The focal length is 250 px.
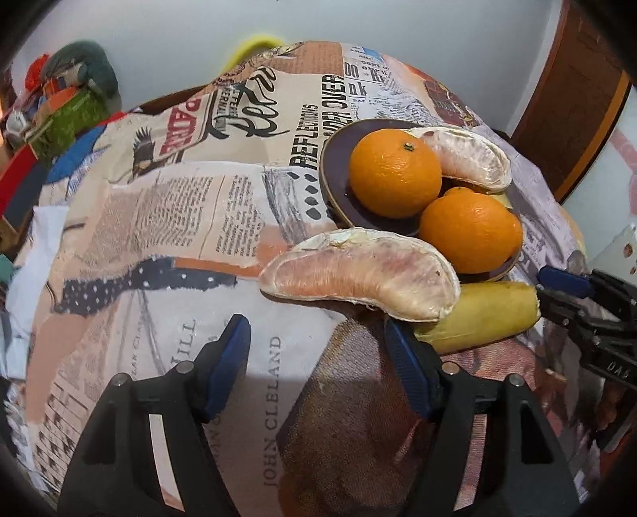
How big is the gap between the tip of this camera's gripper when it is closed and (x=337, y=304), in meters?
0.01

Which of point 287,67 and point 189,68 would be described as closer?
point 287,67

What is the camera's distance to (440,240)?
122mm

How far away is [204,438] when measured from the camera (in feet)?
0.16

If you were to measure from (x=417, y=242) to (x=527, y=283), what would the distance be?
13.6 cm

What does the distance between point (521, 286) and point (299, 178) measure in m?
0.18

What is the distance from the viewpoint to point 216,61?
907 mm

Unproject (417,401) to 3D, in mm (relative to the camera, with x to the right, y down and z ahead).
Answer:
(33, 49, 68)

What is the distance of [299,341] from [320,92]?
39.3cm

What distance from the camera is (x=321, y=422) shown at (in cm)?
9.6

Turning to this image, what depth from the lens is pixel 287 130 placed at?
0.24m

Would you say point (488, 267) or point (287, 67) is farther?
point (287, 67)

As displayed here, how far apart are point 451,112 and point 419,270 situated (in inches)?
15.96

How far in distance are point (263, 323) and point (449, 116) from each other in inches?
16.68

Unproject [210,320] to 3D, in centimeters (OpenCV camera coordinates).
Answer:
(-5.6, 3.3, 11.6)

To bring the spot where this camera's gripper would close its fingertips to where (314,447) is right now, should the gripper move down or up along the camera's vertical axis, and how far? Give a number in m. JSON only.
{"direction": "down", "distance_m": 0.053}

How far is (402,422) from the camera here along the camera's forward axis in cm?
9.7

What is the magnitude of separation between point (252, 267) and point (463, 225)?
121mm

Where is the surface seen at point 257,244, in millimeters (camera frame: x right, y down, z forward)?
(-38, -8, 150)

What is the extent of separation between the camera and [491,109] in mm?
1395

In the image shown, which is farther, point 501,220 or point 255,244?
point 255,244

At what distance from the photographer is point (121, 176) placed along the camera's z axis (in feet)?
0.63

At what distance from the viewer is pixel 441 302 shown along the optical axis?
0.10m

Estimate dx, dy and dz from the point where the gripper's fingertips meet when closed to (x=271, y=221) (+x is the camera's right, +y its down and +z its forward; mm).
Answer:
(-32, -58, 31)

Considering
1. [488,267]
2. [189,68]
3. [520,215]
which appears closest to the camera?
[488,267]

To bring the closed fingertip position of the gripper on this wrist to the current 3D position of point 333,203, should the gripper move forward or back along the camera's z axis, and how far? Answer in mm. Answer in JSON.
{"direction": "forward", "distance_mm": 27}

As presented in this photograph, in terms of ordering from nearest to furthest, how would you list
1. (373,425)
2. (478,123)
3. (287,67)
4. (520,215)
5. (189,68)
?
(373,425) < (520,215) < (478,123) < (287,67) < (189,68)
